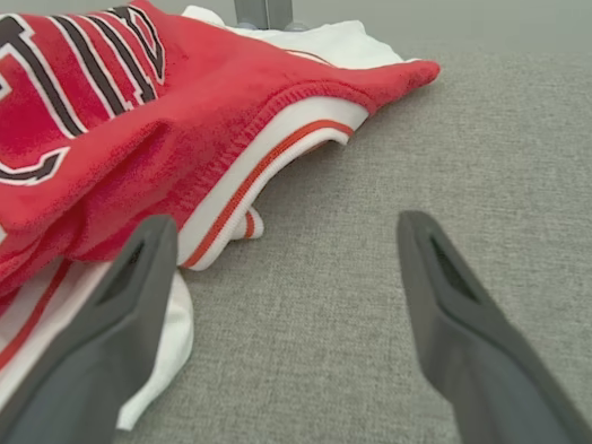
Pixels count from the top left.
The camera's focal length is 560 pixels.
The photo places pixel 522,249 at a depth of 20cm.
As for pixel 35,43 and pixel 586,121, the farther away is pixel 586,121.
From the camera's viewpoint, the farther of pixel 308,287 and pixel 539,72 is pixel 539,72.
